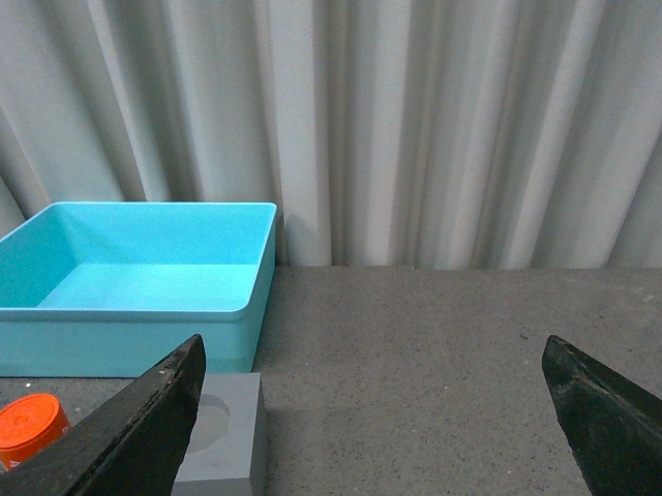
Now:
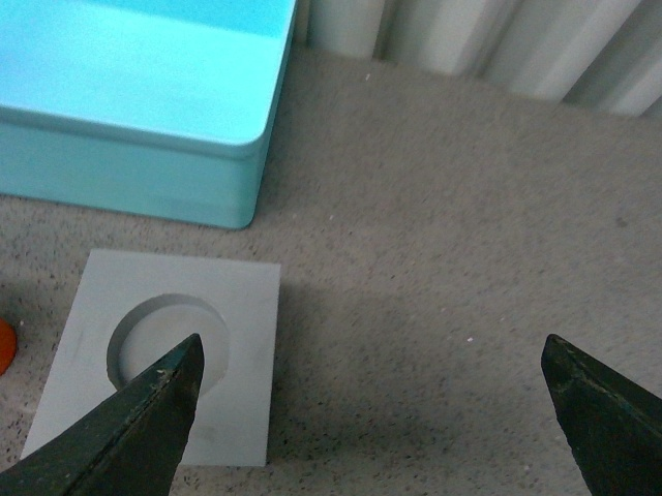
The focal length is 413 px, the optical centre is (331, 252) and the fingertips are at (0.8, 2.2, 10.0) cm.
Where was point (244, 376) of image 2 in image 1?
[237, 432]
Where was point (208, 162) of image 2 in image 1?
[217, 326]
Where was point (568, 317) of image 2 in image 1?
[490, 406]
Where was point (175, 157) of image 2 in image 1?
[198, 326]
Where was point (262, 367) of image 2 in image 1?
[248, 425]
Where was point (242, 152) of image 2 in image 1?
[237, 316]
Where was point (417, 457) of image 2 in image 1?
out of view
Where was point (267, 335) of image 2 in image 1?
[251, 408]
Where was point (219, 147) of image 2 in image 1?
[221, 314]
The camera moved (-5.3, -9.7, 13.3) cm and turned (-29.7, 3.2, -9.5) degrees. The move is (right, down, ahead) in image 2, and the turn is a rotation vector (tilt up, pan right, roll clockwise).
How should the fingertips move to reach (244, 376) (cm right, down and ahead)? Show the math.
In image 1: (237, 432)
Lens distortion: small
Corrected for the turn = (237, 432) rotated by (29.7, -3.2, 9.5) degrees = (210, 191)
Shift in y = 191 - 376 = -185 px
Pixels from centre = 191 - 252 = -61 px
Depth = (focal length * move down - pixels from centre * move ahead) / shift = (413 * (-9.7) - (-61) * 13.3) / (-185) = (-4006.1 - (-811.3)) / (-185) = -3194.8 / (-185) = 17.3 cm
Right of the camera = (x - centre x) * depth / focal length = (244 - 331) * 17.3 / 413 = -3.6 cm
Down from the camera = (y - centre y) * depth / focal length = (376 - 252) * 17.3 / 413 = 5.2 cm
From the fingertips = (right, down, depth) - fingertips = (-3.6, 5.2, 17.3) - (0.8, 2.2, 10.0) = (-4.4, 3.0, 7.3) cm
Is that point where the fingertips would close? no
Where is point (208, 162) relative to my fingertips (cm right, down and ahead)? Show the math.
In image 1: (217, 326)
Lens distortion: small
Corrected for the turn = (217, 326) rotated by (29.7, -3.2, 9.5) degrees = (191, 81)
Shift in y = 81 - 162 = -81 px
Pixels from centre = 81 - 252 = -171 px
Depth = (focal length * move down - pixels from centre * move ahead) / shift = (413 * (-9.7) - (-171) * 13.3) / (-81) = (-4006.1 - (-2274.3)) / (-81) = -1731.8 / (-81) = 21.4 cm
Right of the camera = (x - centre x) * depth / focal length = (208 - 331) * 21.4 / 413 = -6.4 cm
Down from the camera = (y - centre y) * depth / focal length = (162 - 252) * 21.4 / 413 = -4.7 cm
From the fingertips = (right, down, depth) - fingertips = (-6.4, -4.7, 21.4) - (0.8, 2.2, 10.0) = (-7.2, -6.9, 11.4) cm
Is that point where the fingertips would close? no
